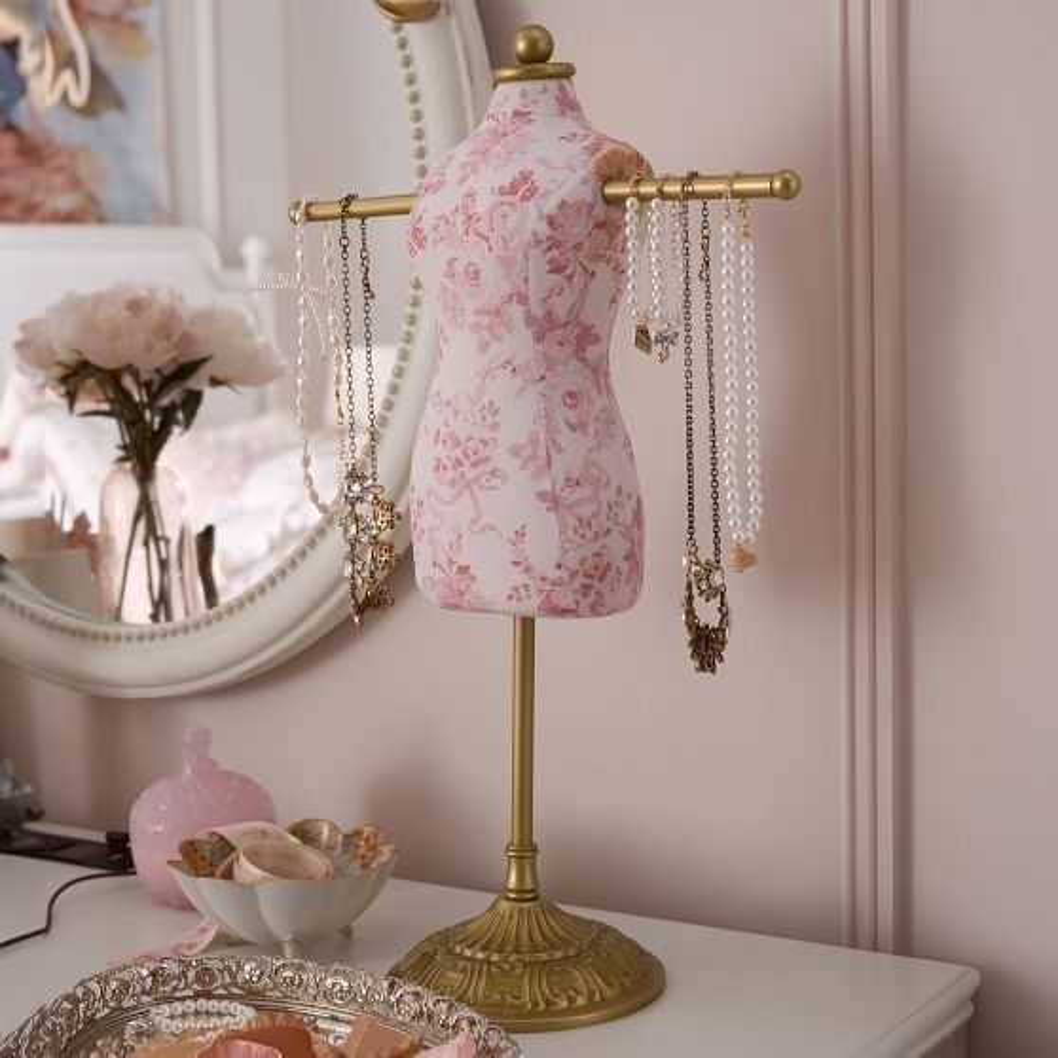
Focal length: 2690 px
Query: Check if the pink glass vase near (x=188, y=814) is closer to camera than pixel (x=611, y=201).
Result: No
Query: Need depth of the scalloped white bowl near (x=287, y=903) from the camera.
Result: It's 143.9 cm away.
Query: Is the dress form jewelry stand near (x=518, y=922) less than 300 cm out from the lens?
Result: Yes
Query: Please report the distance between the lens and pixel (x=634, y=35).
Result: Roughly 152.7 cm.
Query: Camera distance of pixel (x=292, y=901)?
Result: 144.0 cm or so.
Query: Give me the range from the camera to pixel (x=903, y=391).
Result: I'd estimate 146.1 cm.
